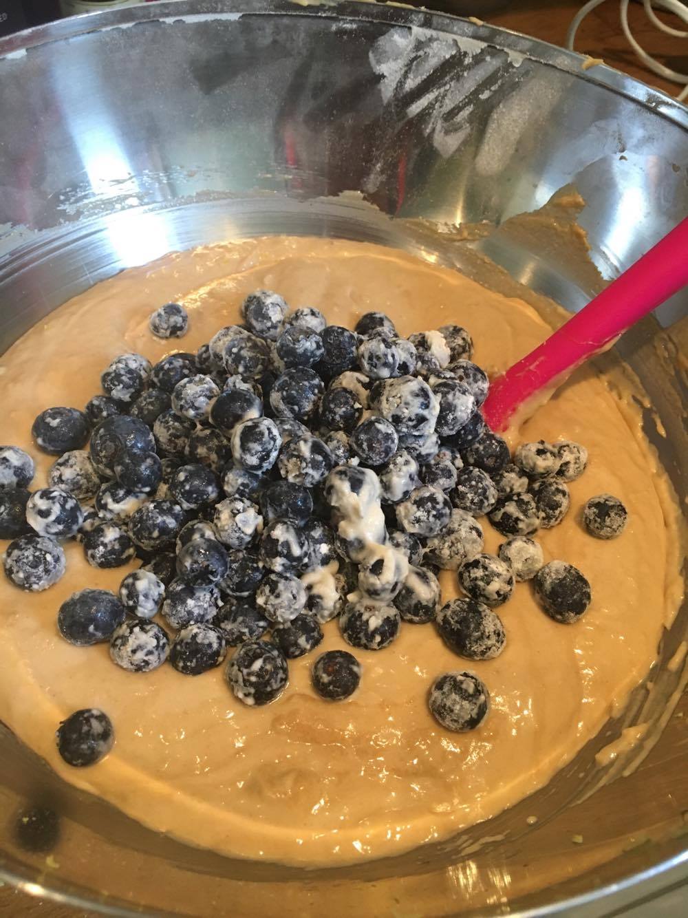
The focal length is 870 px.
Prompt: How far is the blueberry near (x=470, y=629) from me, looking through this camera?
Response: 19.6 cm

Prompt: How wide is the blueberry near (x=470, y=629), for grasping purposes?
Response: 1.7 cm

